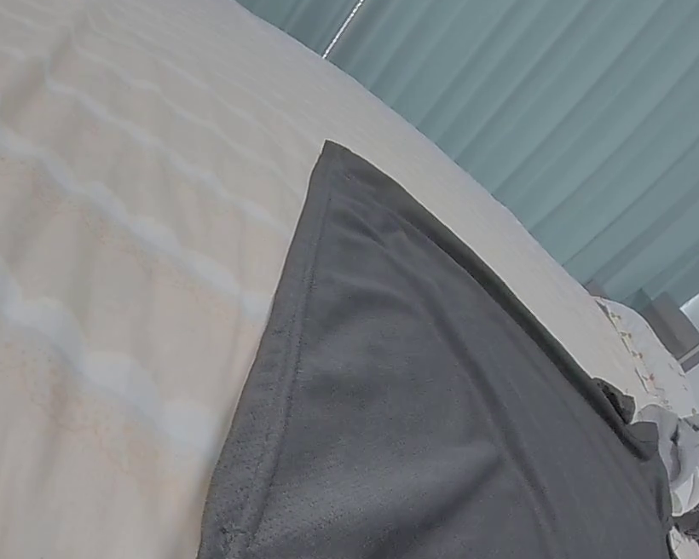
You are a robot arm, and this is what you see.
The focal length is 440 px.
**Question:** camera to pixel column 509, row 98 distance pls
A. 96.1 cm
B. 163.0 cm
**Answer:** B

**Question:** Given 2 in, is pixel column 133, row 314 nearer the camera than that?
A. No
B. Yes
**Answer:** A

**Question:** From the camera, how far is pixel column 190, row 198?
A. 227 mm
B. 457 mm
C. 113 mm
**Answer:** A

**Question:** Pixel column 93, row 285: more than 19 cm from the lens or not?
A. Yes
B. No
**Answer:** B

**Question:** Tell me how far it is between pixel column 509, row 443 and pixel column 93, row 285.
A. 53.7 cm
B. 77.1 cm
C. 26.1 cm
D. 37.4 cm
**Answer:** C

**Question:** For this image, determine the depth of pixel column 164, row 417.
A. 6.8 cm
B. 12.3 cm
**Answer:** B

